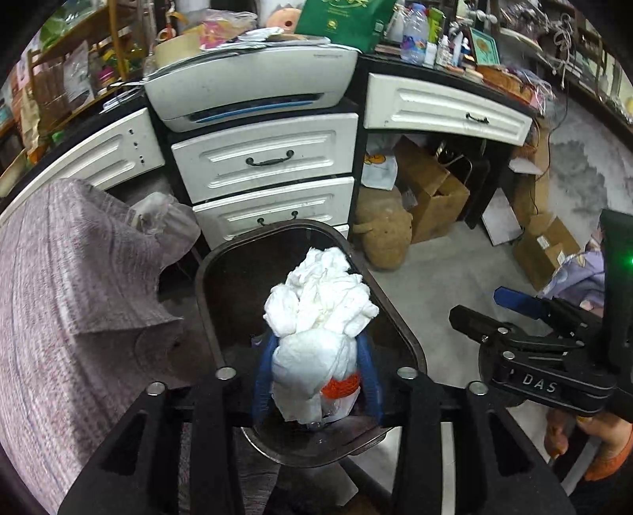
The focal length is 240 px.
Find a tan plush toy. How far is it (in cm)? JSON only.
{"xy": [383, 220], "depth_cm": 81.5}
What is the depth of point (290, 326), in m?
0.110
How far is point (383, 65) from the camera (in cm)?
38.7
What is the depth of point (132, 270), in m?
0.189
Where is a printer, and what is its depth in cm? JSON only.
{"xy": [209, 88], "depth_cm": 32.1}
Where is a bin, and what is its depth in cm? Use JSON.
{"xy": [236, 277], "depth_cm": 36.2}
